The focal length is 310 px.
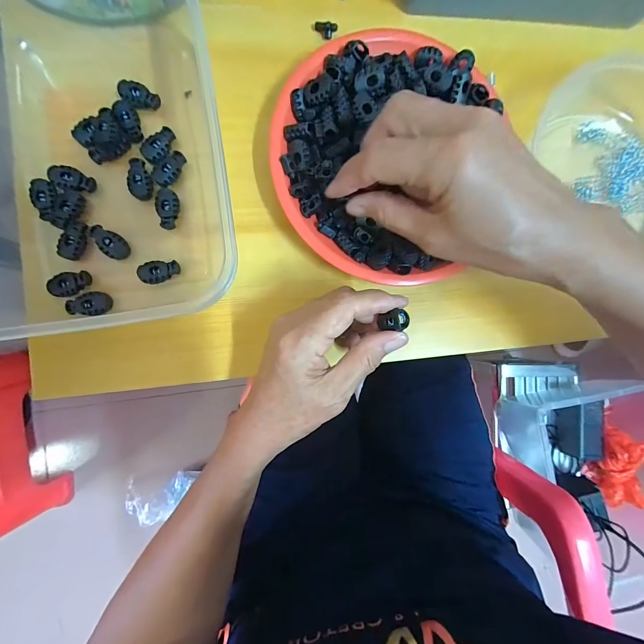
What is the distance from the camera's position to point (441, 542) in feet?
1.114

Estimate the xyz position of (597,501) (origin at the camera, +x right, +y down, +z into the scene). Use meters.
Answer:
(0.478, 0.313, 0.548)

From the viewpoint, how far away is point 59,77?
0.235 meters

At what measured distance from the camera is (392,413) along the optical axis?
16.15 inches

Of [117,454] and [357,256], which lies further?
[117,454]

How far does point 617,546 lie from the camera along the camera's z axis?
48.9 centimetres

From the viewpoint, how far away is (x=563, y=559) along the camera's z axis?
0.347m

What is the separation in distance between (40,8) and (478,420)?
60.1cm

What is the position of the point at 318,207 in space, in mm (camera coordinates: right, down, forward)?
(-3, -86, 235)

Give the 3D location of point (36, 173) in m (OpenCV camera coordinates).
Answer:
(-0.208, -0.108, 0.229)

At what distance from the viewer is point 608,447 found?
1.917 ft

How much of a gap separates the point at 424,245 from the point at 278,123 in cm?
14.5

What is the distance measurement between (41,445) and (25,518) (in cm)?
14.8

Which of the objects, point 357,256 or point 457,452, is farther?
point 457,452

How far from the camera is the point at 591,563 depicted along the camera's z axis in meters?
0.334

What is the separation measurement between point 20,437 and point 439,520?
75.5 centimetres

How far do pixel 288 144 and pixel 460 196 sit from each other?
14.6cm

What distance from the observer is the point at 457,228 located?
0.169 meters

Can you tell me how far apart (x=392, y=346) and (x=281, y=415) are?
0.086 meters

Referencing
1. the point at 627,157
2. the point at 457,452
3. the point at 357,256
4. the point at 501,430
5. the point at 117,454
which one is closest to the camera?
the point at 357,256

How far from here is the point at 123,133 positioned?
234mm

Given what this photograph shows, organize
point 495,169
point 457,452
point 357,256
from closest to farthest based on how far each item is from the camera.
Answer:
point 495,169
point 357,256
point 457,452

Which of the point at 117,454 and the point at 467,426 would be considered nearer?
the point at 467,426
